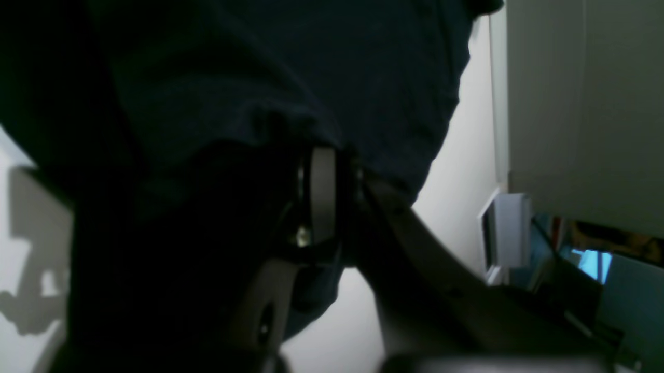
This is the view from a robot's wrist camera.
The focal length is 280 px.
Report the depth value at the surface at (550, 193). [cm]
Approx. 51.5 centimetres.
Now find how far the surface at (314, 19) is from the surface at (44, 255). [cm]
Approx. 18.9 centimetres.
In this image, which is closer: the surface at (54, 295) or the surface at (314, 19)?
The surface at (54, 295).
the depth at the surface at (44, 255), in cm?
Approx. 12.2 centimetres.
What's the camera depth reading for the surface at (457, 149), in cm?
Approx. 38.1 centimetres.
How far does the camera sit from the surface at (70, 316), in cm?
Approx. 12.4 centimetres.
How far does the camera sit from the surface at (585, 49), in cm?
Approx. 37.2 centimetres.
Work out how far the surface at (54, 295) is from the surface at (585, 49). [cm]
Approx. 57.0 centimetres.
